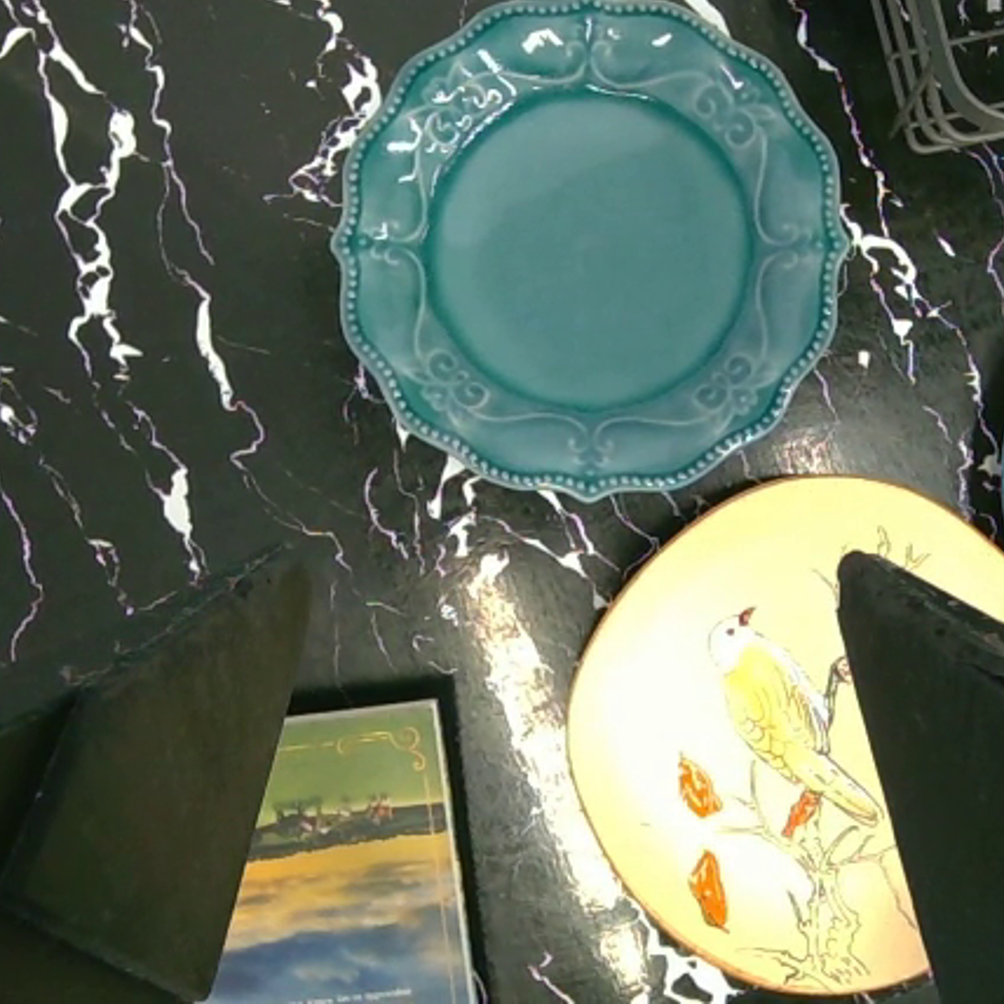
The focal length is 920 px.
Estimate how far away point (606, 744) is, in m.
0.365
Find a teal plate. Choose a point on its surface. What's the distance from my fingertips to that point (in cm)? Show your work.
Where the fingertips would meet: pixel (575, 568), depth: about 14.9 cm
Teal plate: pixel (592, 242), depth: about 38.3 cm
Ahead = object depth - fingertip depth = 38.3 - 14.9 = 23.4 cm
Right of the fingertips: about 0.4 cm
Down from the fingertips: about -10.6 cm
Total distance = sqrt(ahead^2 + right^2 + down^2) = sqrt(23.4^2 + 0.4^2 + (-10.6)^2) = 25.7 cm
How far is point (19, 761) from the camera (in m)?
0.073
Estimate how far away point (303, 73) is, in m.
0.394
